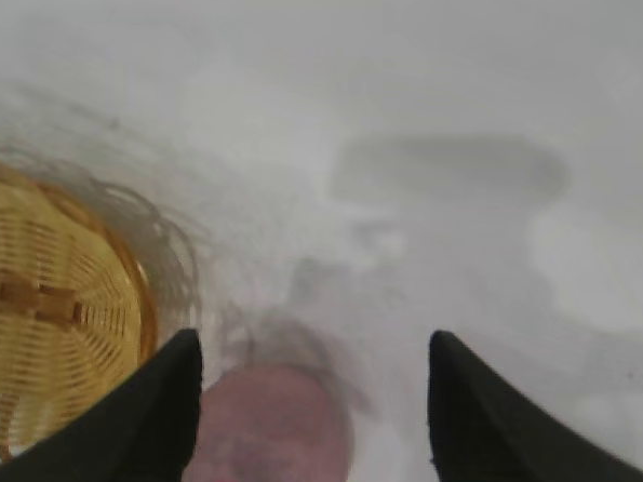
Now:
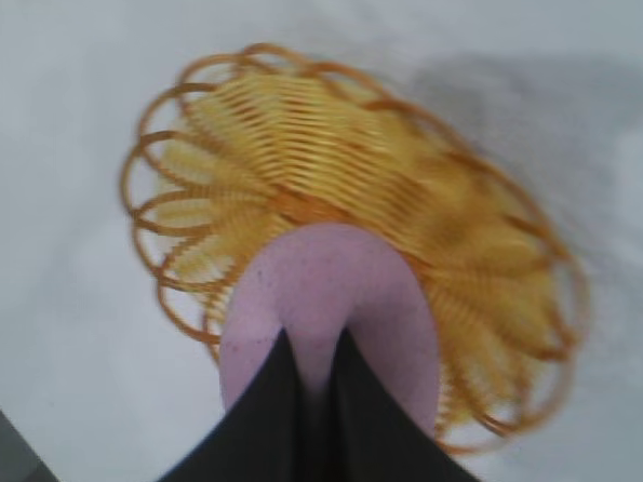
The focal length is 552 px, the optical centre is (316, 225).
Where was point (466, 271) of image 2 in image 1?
[102, 286]
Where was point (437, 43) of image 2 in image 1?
[42, 110]
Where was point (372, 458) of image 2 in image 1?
on the gripper
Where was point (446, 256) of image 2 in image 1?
[85, 279]
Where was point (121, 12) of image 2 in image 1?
out of view
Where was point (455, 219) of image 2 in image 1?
[74, 243]
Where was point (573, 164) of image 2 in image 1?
[166, 171]
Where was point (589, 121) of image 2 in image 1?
[166, 134]
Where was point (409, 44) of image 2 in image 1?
[22, 117]
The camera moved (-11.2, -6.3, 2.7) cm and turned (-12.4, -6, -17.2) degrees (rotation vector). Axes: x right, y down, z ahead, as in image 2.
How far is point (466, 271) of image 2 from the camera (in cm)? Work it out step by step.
Match in image 1: (102, 286)
Lens distortion: small
Corrected for the turn = (102, 286) rotated by (12.4, 6, 17.2) degrees = (173, 112)
Parallax in x = 173 - 466 = -293 px
Pixels from centre = 173 - 316 = -143 px
Depth = (focal length * move right - pixels from centre * move ahead) / parallax = (552 * (-11.2) - (-143) * 2.7) / (-293) = (-6182.4 - (-386.1)) / (-293) = -5796.3 / (-293) = 19.8 cm
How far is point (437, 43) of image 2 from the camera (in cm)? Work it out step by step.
Match in image 1: (42, 110)
Lens distortion: small
Corrected for the turn = (42, 110) rotated by (12.4, 6, 17.2) degrees = (156, -86)
Parallax in x = 156 - 437 = -281 px
Pixels from centre = 156 - 316 = -160 px
Depth = (focal length * move right - pixels from centre * move ahead) / parallax = (552 * (-11.2) - (-160) * 2.7) / (-281) = (-6182.4 - (-432)) / (-281) = -5750.4 / (-281) = 20.5 cm
